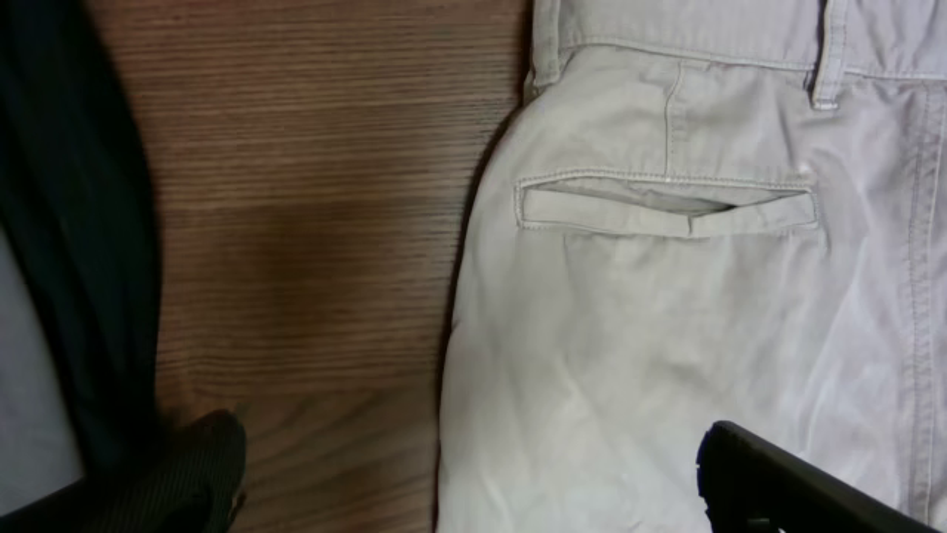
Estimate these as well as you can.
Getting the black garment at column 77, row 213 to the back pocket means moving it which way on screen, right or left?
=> right
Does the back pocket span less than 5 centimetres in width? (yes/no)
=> yes
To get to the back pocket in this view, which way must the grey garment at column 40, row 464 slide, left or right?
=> right
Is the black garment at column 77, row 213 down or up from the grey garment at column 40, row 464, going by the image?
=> up
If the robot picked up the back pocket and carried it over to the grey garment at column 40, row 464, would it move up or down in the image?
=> down
